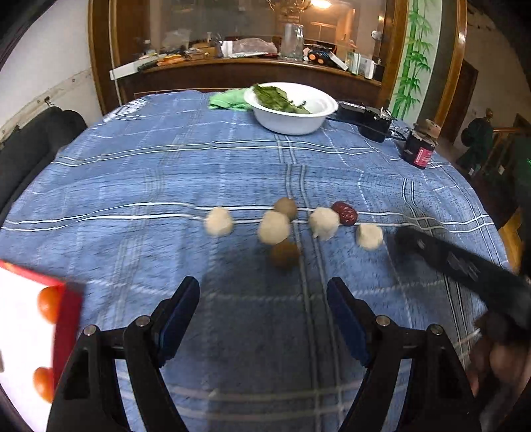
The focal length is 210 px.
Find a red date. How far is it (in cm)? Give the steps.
Location: (345, 213)
Edges: (338, 201), (353, 225)
Size in pixels = √((353 - 338)² + (225 - 201)²) = 28 px
Real size ≈ 2.5 cm
Depth = focal length × real size / size in pixels = 210 × 2.5 / 28 = 18.8 cm
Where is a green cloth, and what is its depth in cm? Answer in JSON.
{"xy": [229, 100], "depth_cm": 35.6}
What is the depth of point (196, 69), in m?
0.545
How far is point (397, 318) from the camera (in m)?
0.121
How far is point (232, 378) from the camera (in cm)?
9.6
